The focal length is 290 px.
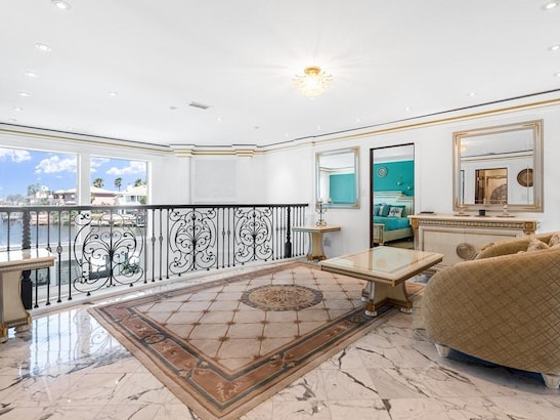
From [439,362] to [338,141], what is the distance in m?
4.85

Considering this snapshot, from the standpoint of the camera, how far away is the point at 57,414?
1594 millimetres

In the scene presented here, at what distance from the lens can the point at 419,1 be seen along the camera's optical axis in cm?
213

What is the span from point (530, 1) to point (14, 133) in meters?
7.71

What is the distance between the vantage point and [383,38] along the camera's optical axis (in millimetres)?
2592

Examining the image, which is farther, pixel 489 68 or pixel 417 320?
pixel 489 68

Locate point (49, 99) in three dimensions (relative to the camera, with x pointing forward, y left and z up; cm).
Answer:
(432, 334, 160)

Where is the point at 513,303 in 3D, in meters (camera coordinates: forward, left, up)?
(1.69, -1.39, -0.56)

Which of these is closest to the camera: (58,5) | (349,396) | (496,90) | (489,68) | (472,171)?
(349,396)

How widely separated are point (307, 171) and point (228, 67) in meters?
3.69

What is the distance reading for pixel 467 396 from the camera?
168 cm

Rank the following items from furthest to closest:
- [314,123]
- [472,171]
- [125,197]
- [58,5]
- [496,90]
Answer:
[125,197], [314,123], [472,171], [496,90], [58,5]

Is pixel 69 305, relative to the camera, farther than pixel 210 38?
Yes

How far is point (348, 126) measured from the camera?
18.6 ft

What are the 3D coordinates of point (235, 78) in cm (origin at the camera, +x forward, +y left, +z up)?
(352, 53, 159)

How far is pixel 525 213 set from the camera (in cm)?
402

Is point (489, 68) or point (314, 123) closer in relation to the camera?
point (489, 68)

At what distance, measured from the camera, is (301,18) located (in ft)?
7.74

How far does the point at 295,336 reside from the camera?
2.47m

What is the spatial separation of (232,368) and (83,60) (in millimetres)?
3372

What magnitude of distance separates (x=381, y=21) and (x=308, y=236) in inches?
178

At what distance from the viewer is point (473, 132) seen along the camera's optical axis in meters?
4.44

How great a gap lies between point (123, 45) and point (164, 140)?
14.6 feet
